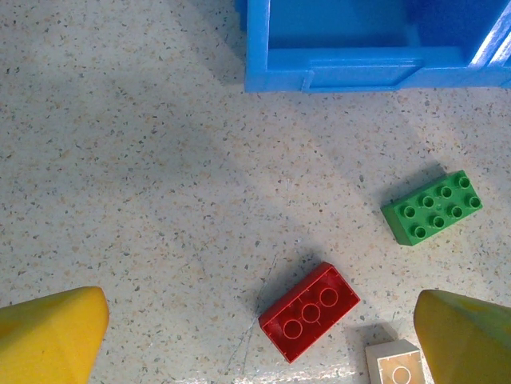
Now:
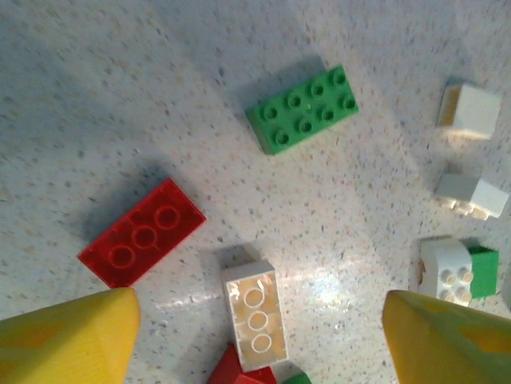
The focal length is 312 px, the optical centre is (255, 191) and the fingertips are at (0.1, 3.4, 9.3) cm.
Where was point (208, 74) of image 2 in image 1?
[352, 180]
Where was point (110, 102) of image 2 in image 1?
[280, 204]
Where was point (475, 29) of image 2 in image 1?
out of view
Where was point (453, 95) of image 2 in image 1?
out of view
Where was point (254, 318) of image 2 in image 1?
out of view
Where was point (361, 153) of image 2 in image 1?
[484, 242]
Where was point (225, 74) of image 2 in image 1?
[364, 180]
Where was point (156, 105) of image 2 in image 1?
[312, 205]
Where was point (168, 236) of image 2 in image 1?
[329, 313]
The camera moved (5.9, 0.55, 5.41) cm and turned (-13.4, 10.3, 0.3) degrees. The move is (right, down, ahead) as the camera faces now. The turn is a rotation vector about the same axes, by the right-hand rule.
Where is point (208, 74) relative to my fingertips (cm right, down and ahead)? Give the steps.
In image 1: (352, 180)
Lens distortion: small
Corrected for the turn = (352, 180) rotated by (13.4, -10.3, -0.3) degrees = (295, 106)
Disparity in x = 295 − 208 = 87 px
Pixels from centre = 295 − 255 = 40 px
Depth = (focal length × move right − pixels from centre × move ahead) ÷ disparity = (312 × 5.9 − 40 × 5.41) ÷ 87 = (1840.8 − 216.4) ÷ 87 = 1624.4 ÷ 87 = 18.7 cm
Right of the camera = (x − centre x) × depth ÷ focal length = (208 − 255) × 18.7 ÷ 312 = -2.8 cm
Down from the camera = (y − centre y) × depth ÷ focal length = (74 − 191) × 18.7 ÷ 312 = -7.0 cm
Offset = (right, down, depth) − fingertips = (-2.8, -7.0, 18.7) − (0.1, 3.4, 9.3) = (-2.9, -10.4, 9.4) cm
Between the fingers? no
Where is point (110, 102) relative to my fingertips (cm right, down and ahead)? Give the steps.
In image 1: (280, 204)
Lens distortion: small
Corrected for the turn = (280, 204) rotated by (13.4, -10.3, -0.3) degrees = (223, 130)
Disparity in x = 223 − 110 = 113 px
Pixels from centre = 223 − 255 = -32 px
Depth = (focal length × move right − pixels from centre × move ahead) ÷ disparity = (312 × 5.9 − (-32) × 5.41) ÷ 113 = (1840.8 − (-173.12)) ÷ 113 = 2013.92 ÷ 113 = 17.8 cm
Right of the camera ≈ -8.4 cm
Down from the camera ≈ -5.2 cm
Offset = (right, down, depth) − fingertips = (-8.4, -5.2, 17.8) − (0.1, 3.4, 9.3) = (-8.5, -8.6, 8.5) cm
Between the fingers? no
